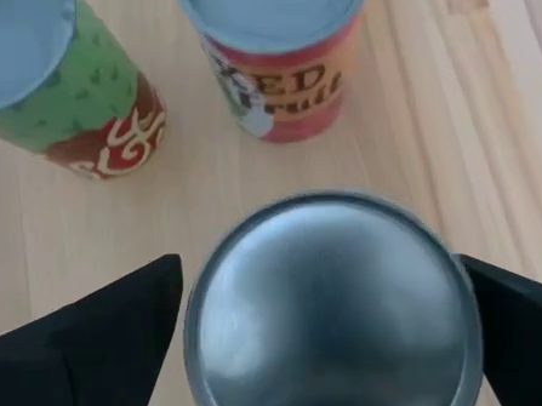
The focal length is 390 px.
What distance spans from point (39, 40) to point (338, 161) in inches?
6.49

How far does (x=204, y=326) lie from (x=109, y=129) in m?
0.113

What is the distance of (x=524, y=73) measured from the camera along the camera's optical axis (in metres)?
0.245

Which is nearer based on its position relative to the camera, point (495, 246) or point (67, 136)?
point (67, 136)

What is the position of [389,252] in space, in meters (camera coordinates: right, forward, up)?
(0.026, 0.086, -0.011)

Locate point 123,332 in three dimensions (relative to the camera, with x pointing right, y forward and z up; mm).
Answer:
(-28, 74, -24)

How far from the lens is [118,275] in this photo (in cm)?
24.3

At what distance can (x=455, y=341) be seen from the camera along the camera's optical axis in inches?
3.18

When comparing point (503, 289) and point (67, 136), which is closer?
point (503, 289)

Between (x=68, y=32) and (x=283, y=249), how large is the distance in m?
0.106

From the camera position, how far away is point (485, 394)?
21.0 centimetres

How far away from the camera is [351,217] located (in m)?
0.088

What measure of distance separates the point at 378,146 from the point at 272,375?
0.187m

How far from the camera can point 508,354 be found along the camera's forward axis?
0.266 ft

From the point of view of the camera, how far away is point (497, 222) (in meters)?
0.230

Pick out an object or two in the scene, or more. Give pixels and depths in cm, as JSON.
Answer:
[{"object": "silver lid", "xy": [331, 302], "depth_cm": 8.5}]

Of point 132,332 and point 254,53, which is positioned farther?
point 254,53

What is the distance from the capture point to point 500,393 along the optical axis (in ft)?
0.278
